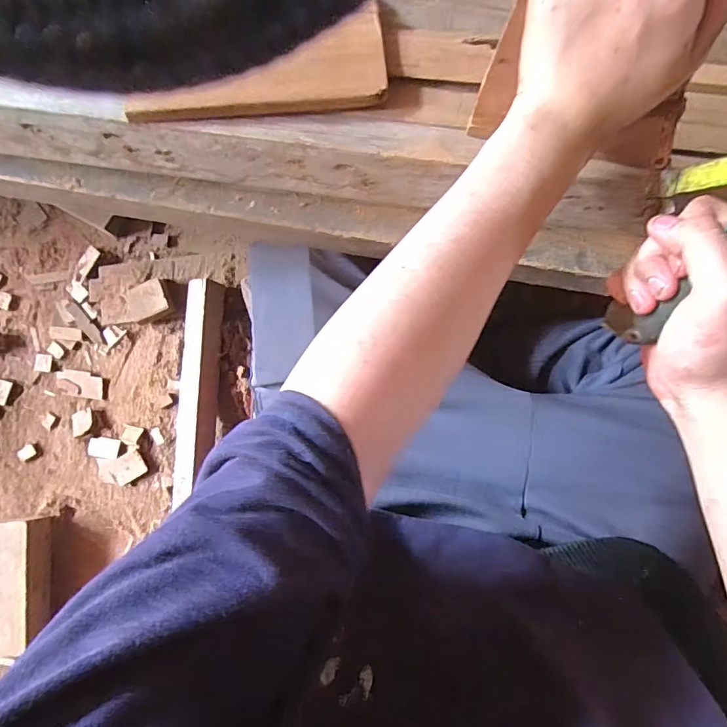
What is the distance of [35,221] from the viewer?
725 mm

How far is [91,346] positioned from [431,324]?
0.64 metres

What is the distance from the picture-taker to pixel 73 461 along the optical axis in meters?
0.72

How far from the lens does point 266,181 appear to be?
407 millimetres

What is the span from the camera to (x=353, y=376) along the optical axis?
243 mm

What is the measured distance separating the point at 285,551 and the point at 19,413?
71.7cm

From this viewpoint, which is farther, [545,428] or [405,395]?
[545,428]

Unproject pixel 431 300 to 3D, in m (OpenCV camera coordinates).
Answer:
(0.038, -0.035, 0.263)

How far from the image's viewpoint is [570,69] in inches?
10.68

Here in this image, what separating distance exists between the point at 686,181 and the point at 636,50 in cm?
9.0

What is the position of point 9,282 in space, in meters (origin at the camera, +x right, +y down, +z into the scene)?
(-0.548, -0.125, 0.728)

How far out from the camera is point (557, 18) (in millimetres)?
264

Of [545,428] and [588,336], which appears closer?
[545,428]

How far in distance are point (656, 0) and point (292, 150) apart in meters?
0.25

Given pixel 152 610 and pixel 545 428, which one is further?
pixel 545 428

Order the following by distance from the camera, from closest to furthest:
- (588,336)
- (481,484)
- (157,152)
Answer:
(157,152) < (481,484) < (588,336)

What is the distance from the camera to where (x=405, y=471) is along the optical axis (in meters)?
0.44

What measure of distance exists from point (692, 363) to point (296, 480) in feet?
0.73

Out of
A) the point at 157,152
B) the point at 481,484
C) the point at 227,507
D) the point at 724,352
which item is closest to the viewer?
the point at 227,507

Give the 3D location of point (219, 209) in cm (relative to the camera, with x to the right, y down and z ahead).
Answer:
(-13.1, -14.0, 42.7)

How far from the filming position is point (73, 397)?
72.2cm

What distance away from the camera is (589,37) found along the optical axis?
0.26 meters

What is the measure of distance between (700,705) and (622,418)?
9.86 inches
